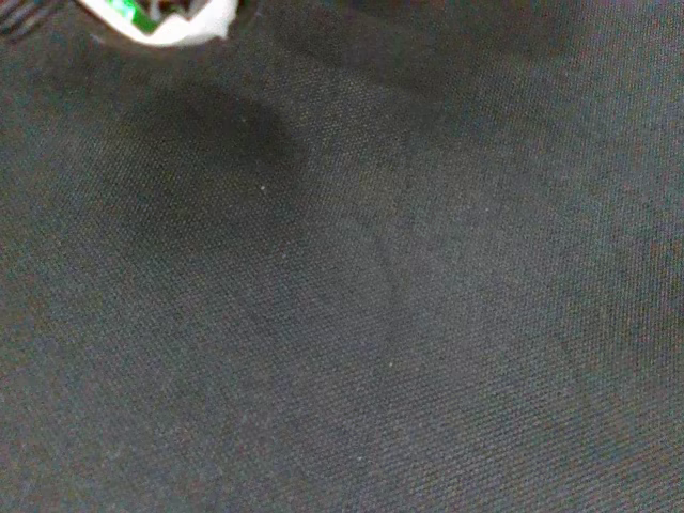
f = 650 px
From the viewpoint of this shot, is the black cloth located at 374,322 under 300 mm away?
yes

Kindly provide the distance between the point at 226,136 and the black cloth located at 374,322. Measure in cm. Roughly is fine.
5 cm

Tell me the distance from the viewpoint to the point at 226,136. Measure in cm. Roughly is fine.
13 cm

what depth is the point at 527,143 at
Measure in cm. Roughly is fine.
13 cm

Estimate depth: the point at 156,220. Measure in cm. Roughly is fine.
12 cm

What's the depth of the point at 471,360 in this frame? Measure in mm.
114 mm

